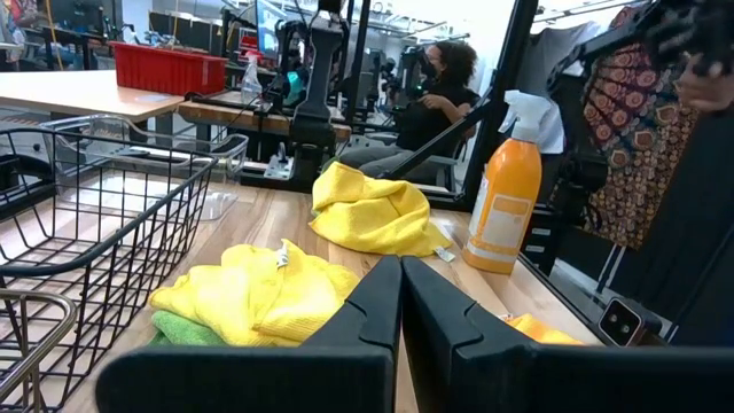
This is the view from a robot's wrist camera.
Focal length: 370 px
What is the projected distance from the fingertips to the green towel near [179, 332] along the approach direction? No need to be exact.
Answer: 0.14 m
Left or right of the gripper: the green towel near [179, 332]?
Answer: left
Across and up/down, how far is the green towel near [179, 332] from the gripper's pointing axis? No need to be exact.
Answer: 0.16 m to the left, 0.14 m down
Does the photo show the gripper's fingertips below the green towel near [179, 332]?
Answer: no
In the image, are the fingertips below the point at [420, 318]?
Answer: no
